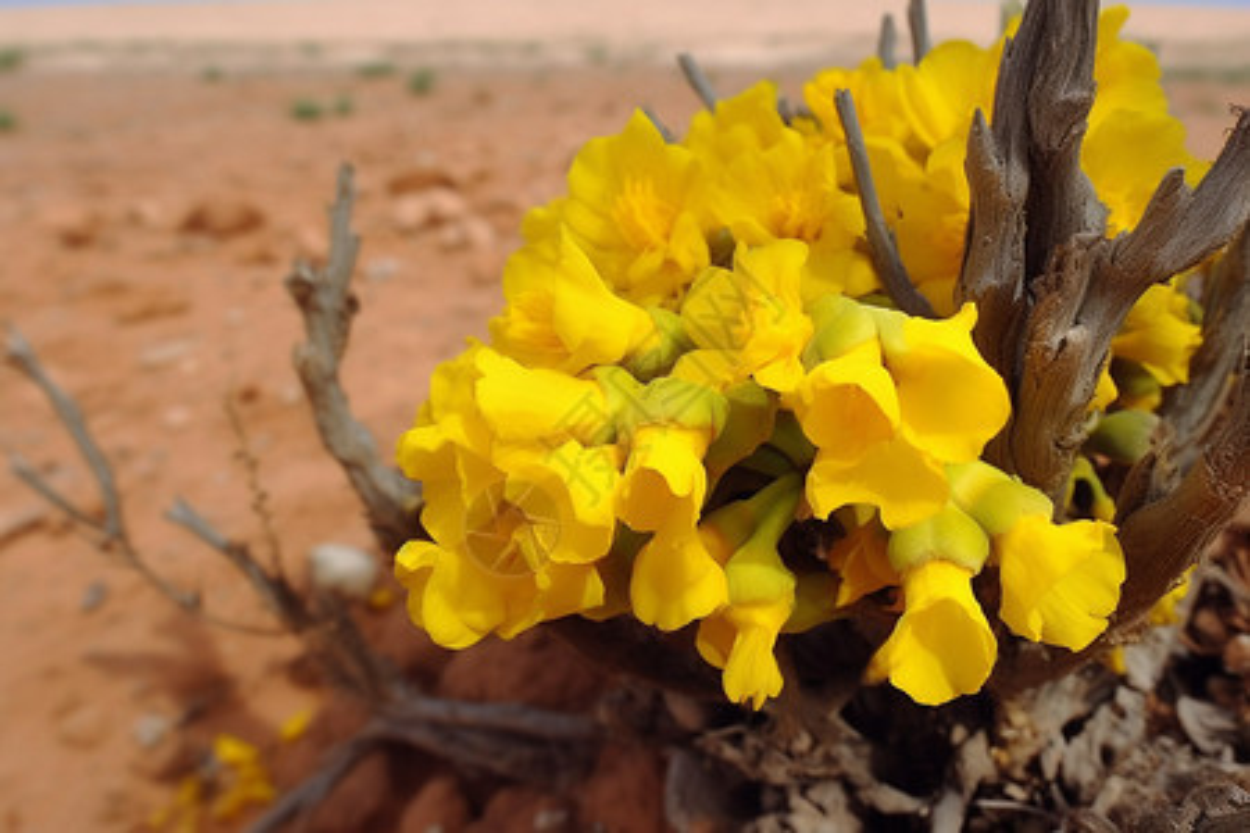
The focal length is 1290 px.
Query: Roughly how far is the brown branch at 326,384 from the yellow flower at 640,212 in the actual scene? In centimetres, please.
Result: Around 15.5 centimetres, point to point.
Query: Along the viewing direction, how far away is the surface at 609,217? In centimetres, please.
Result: The depth is 38.1 centimetres.
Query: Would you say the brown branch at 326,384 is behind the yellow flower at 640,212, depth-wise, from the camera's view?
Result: Yes
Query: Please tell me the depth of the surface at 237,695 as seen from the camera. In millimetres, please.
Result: I'd estimate 668 millimetres.
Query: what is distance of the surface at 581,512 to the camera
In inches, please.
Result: Its depth is about 11.5 inches.
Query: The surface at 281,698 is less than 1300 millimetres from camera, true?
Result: Yes
